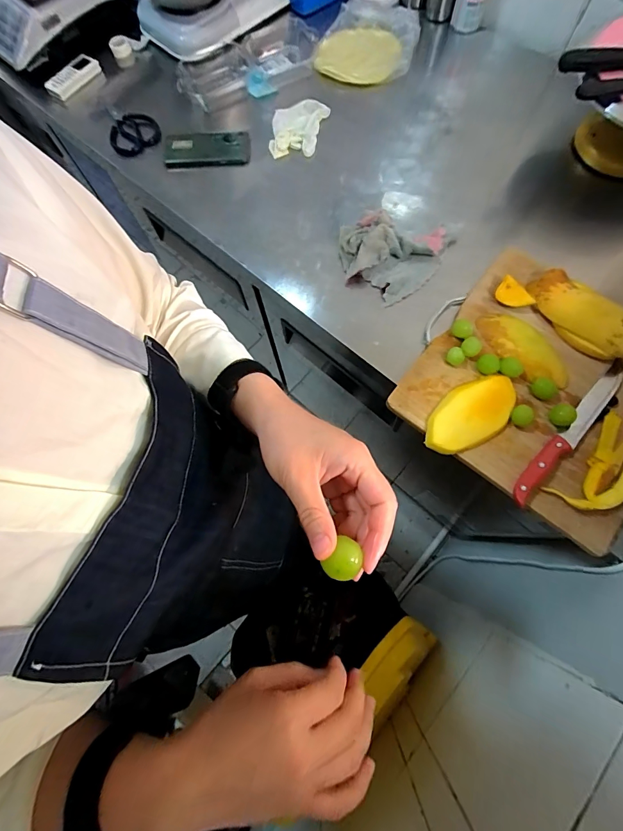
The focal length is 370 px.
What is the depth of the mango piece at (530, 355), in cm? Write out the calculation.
Opposite edges: (480, 316), (566, 386)
Actual size ~ 16.5 cm
Size in the image = sqrt((566 - 480)**2 + (386 - 316)**2) = 111 px
Depth = focal length * actual size / size in the image = 370 * 16.5 / 111 = 55.0 cm
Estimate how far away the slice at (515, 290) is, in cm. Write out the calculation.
Opposite edges: (502, 279), (533, 305)
Actual size ~ 6.3 cm
Size in the image = sqrt((533 - 502)**2 + (305 - 279)**2) = 40 px
Depth = focal length * actual size / size in the image = 370 * 6.3 / 40 = 58.3 cm
